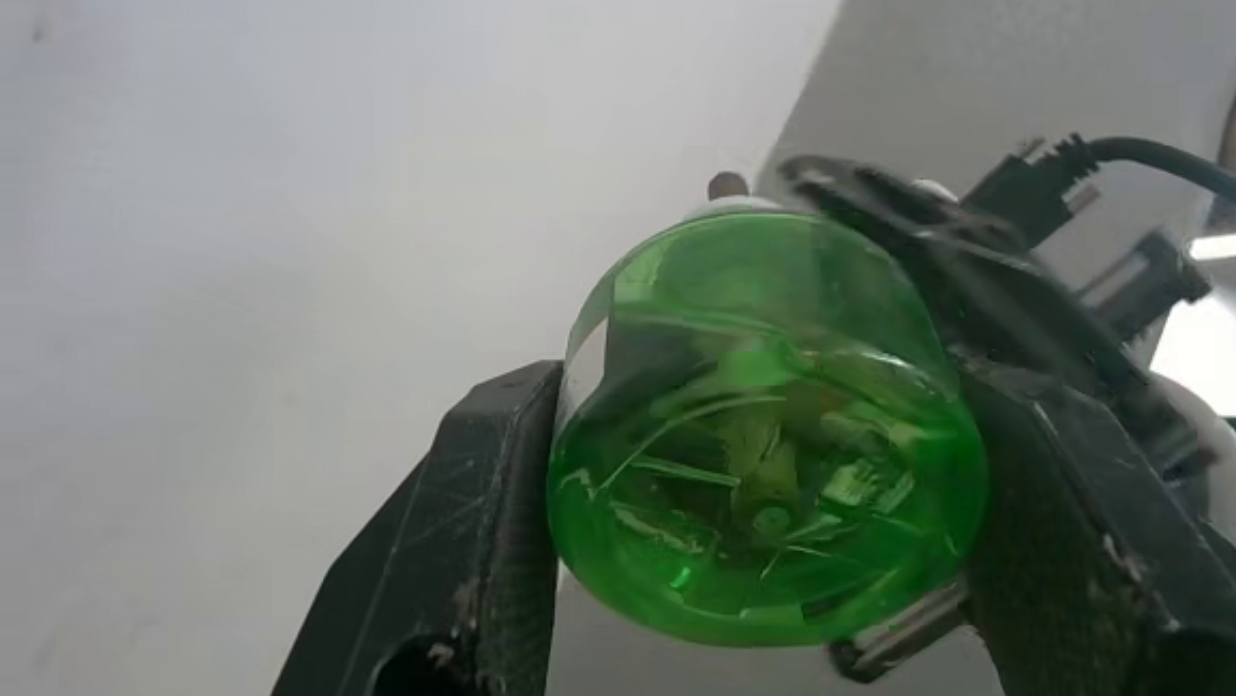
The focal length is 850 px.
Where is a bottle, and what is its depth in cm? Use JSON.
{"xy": [748, 422], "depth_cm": 7.7}
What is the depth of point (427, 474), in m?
0.072
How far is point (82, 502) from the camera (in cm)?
21.3
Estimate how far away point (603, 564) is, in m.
0.083
